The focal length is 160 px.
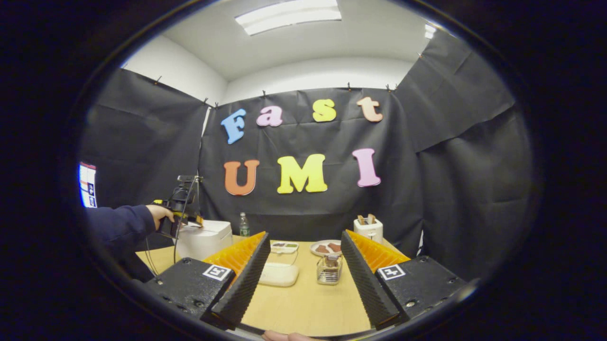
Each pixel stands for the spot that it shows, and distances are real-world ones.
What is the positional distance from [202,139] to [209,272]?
4.709 feet

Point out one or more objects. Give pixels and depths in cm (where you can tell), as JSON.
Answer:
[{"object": "lidded white rice box", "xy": [279, 273], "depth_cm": 41.5}, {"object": "clear chopstick holder", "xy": [328, 274]}, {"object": "wooden table", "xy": [308, 308]}, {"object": "cooker", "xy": [204, 239], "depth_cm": 42.5}]

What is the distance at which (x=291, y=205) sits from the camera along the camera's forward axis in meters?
1.033

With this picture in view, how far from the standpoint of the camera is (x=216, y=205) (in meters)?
1.023

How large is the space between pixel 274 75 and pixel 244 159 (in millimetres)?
1560

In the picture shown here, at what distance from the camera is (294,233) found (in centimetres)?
98.3

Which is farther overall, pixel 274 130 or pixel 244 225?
pixel 274 130

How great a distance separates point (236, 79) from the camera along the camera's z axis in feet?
6.070

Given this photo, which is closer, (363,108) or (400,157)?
(400,157)

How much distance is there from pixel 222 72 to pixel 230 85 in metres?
0.365

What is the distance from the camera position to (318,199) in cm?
102.0

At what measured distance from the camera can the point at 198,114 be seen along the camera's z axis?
106.0cm

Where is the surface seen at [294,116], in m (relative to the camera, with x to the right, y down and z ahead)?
(-0.087, -0.547, 1.205)

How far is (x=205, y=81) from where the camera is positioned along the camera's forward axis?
4.587 ft

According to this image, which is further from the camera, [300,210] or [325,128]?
[325,128]

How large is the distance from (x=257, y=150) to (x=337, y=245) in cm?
95.3

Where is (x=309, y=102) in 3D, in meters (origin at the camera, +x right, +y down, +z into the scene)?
(0.040, -0.727, 1.223)

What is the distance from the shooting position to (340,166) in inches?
41.43
